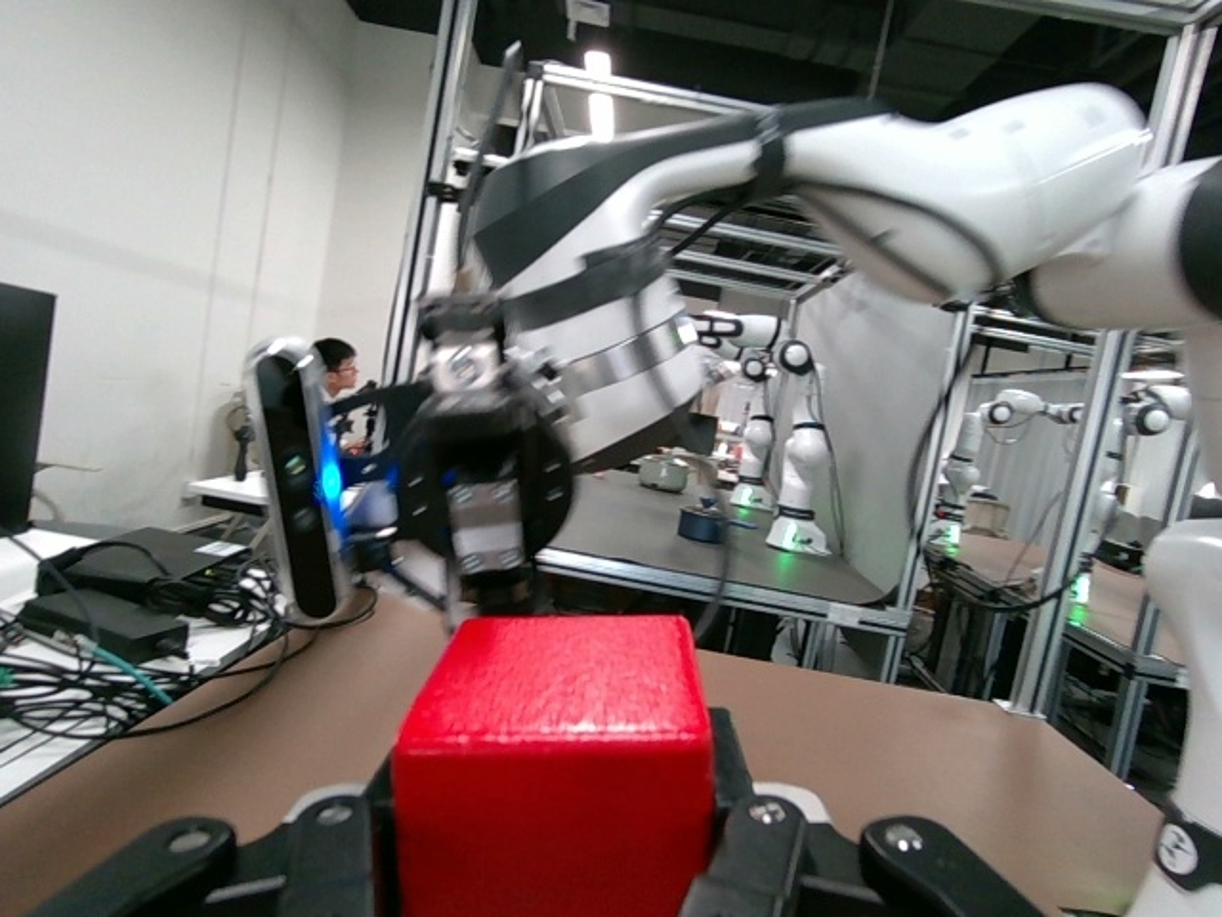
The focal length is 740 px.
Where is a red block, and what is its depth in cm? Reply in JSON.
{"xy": [554, 753], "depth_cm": 11.6}
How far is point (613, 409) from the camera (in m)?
0.350
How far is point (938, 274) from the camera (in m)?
0.418
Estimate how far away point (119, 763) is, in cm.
67.8
